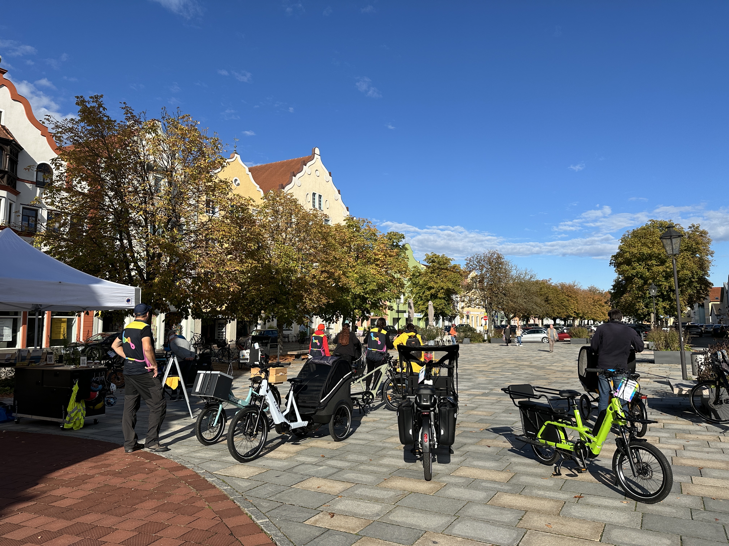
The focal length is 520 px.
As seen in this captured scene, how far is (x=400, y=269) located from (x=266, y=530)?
3254 centimetres

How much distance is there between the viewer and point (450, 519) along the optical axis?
4.49 metres

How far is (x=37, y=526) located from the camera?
14.2 feet

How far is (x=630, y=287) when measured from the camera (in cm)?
5109

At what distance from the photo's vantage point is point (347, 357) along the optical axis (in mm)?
9531

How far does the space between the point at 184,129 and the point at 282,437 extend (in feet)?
41.4

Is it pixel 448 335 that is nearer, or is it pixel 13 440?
pixel 13 440

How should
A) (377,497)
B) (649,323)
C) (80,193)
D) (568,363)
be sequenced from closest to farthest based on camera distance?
(377,497) < (80,193) < (568,363) < (649,323)

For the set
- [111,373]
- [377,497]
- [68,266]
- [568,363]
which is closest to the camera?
[377,497]

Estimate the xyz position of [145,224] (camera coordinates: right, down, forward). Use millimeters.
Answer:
(-7150, -1582, 16797)

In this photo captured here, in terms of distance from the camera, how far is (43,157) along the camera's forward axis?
1148 inches

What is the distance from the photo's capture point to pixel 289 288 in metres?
22.6

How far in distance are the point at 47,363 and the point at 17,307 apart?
1.95 meters

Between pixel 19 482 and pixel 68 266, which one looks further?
pixel 68 266

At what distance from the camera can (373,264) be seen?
33500mm

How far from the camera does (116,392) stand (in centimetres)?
1349

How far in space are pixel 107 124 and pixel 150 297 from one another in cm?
562

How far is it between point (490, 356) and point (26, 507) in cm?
2484

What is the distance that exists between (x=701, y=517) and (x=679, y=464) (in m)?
2.02

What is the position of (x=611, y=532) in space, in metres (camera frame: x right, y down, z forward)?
(2.01, 2.11, 4.20)

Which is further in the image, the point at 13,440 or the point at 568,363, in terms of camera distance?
the point at 568,363

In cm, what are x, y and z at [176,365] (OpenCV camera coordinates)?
(-352, 174, 967)

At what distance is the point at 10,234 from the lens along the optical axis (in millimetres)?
9953
